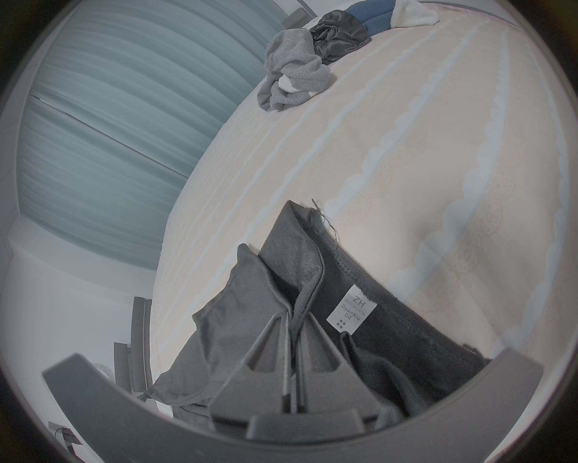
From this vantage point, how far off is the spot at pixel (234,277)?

6.8 inches

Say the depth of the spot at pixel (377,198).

4.1 inches

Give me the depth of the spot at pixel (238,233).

8.5 inches

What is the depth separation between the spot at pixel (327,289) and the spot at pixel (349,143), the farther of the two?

1.4 inches

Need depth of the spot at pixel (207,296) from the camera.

8.8 inches

